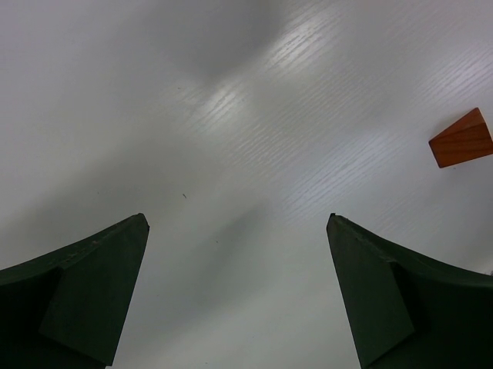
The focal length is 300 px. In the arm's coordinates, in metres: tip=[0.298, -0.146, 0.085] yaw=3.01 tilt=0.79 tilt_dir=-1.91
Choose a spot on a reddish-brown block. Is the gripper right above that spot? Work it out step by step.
Reddish-brown block: pixel (466, 141)
Spot straight below the gripper: (218, 199)
Error right in the picture ≈ 0.207 m
Error up in the picture ≈ 0.043 m
Picture right, in the arm's axes = (cos(yaw), sin(yaw)) = (cos(3.01), sin(3.01)) = (-0.991, 0.131)
Picture up, in the arm's axes = (-sin(yaw), cos(yaw)) = (-0.131, -0.991)
Move = error right × picture right + error up × picture up = 0.207 × (-0.991, 0.131) + 0.043 × (-0.131, -0.991) = (-0.211, -0.015) m
New position = tip + move = (0.298, -0.146) + (-0.211, -0.015) = (0.087, -0.161) m
Distance to move = √((-0.211)² + (-0.015)²) = 0.212 m
Lined up (within 0.02 m)? 0.212 ≥ 0.02, so no
